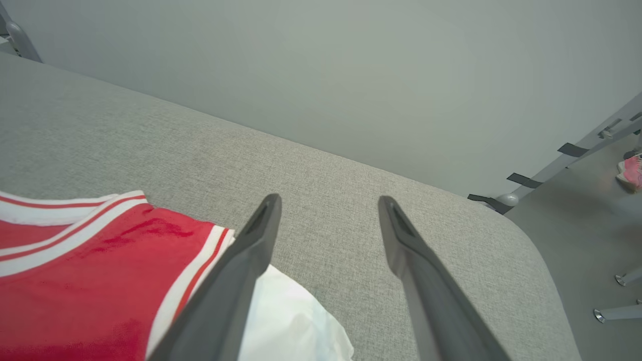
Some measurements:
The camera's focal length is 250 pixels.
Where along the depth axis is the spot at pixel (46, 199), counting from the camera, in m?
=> ~0.18 meters
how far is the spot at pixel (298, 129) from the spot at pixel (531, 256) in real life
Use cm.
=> ~43 centimeters
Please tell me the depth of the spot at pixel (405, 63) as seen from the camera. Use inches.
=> ~15 inches
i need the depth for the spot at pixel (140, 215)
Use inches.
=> ~7 inches
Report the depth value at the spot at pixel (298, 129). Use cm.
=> ~53 centimeters
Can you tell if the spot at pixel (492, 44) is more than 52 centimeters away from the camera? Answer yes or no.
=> no
